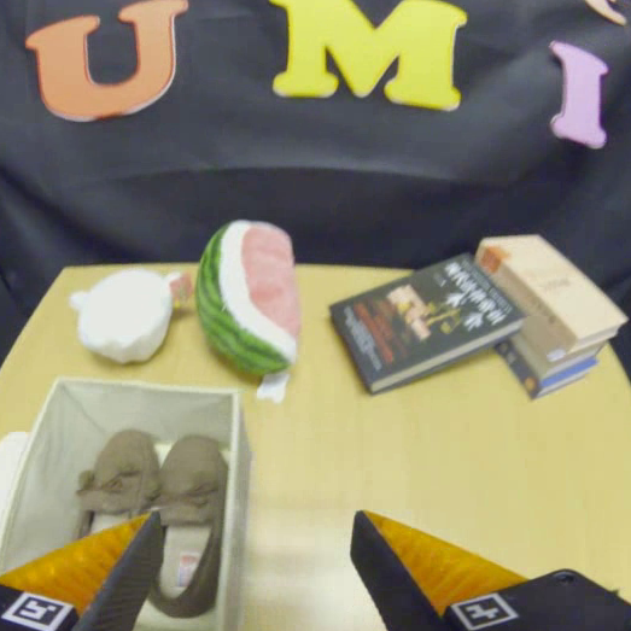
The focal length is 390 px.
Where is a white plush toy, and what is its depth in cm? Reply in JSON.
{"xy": [126, 307], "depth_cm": 52.1}
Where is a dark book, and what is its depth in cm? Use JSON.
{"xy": [420, 322], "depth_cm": 53.4}
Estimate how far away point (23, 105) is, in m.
0.500
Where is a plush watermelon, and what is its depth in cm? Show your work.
Location: (249, 292)
Edges: (196, 301), (297, 294)
Span in pixels = sqrt((297 - 196)**2 + (301 - 294)**2) = 101 px
Real span ~ 13.8 cm
Depth = focal length * real span / span in pixels = 390 * 13.8 / 101 = 53.3 cm
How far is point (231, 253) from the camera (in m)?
0.539
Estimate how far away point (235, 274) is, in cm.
51.1
